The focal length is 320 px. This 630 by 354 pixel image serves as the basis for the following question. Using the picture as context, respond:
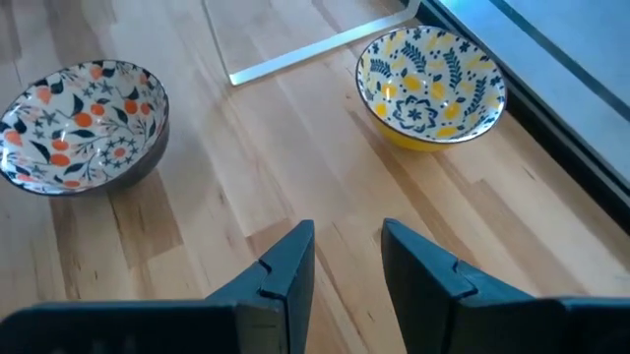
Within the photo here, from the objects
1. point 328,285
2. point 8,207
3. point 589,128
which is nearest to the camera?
point 328,285

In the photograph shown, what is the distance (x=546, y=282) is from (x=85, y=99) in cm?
40.3

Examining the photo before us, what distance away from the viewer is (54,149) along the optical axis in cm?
25.7

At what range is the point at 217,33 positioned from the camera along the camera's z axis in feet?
1.16

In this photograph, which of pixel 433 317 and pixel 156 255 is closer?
pixel 433 317

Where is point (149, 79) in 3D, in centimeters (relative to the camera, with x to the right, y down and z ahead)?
(-13.8, -7.9, 25.4)

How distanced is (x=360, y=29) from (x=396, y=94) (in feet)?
0.35

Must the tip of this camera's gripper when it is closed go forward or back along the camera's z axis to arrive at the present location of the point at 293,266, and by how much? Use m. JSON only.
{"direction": "back", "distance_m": 0.038}

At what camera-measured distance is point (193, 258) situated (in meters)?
0.24

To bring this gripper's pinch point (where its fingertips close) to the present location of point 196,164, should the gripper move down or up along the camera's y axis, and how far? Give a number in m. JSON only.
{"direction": "up", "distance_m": 0.030}

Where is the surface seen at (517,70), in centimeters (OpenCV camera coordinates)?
(19.4, -10.6, 31.4)

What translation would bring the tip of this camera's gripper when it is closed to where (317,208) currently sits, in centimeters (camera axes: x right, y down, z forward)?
(-1.4, 0.7, 15.6)

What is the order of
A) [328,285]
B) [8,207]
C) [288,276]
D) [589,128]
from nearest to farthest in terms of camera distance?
[288,276] → [328,285] → [8,207] → [589,128]

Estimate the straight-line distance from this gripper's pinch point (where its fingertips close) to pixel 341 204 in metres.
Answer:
0.16

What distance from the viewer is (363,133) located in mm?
298

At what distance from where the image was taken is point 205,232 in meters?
0.25

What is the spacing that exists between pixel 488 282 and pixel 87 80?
1.046 feet

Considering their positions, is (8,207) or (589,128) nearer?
(8,207)

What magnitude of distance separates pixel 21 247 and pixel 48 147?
0.08 metres

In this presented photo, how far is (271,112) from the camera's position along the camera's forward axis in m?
0.31

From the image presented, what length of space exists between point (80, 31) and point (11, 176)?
8.66 inches

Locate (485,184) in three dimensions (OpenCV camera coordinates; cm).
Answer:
(14.3, 0.6, 27.7)

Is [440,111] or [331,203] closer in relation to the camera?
[331,203]

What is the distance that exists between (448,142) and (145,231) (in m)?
0.24

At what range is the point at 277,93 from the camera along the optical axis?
31.7 centimetres

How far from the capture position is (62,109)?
262mm

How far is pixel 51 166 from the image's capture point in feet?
0.81
